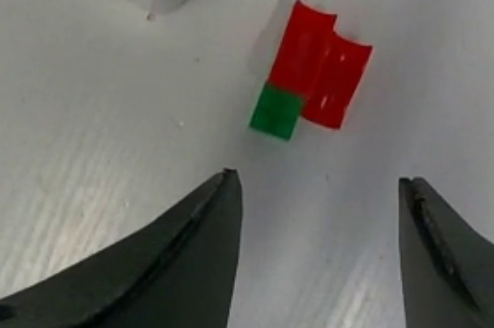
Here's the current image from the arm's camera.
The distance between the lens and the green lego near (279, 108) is 245 millimetres.
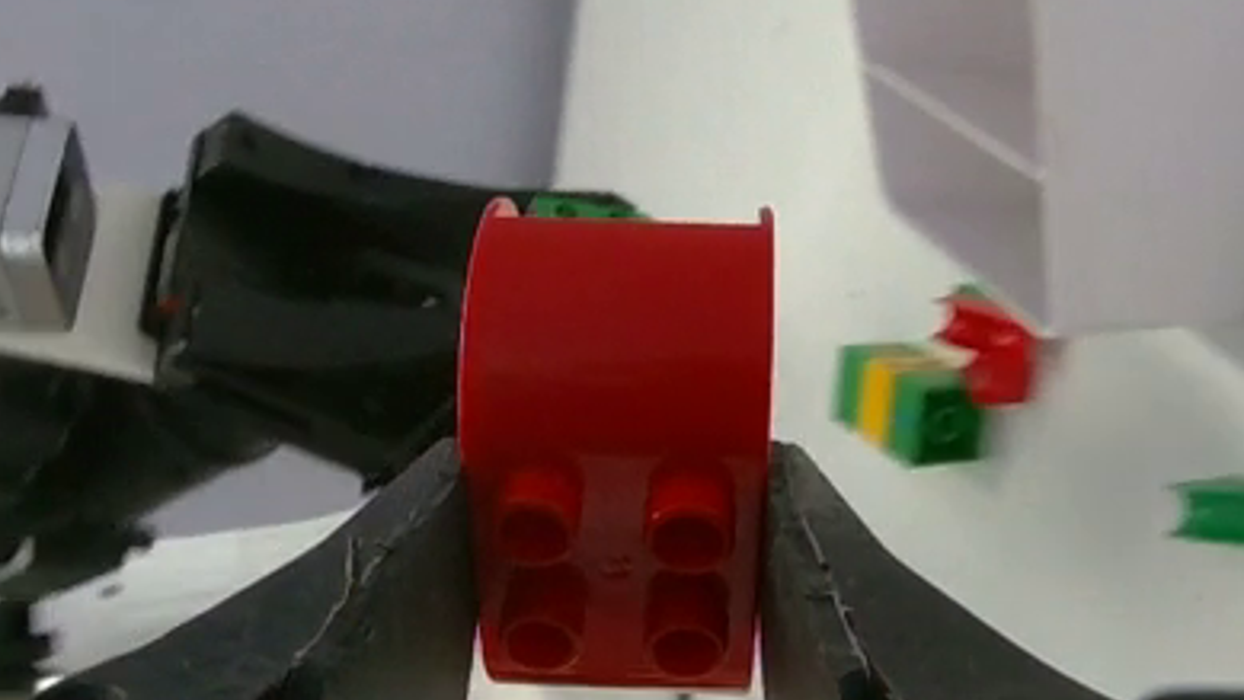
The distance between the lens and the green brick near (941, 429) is 466 millimetres.
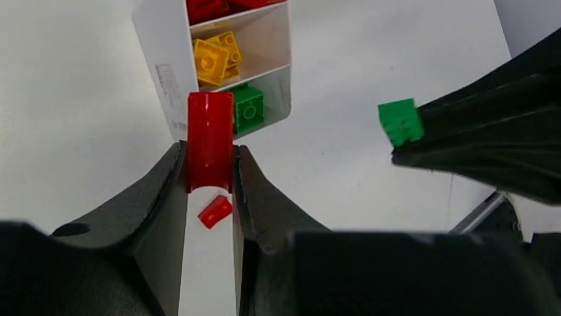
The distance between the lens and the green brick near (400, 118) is 186 millimetres.
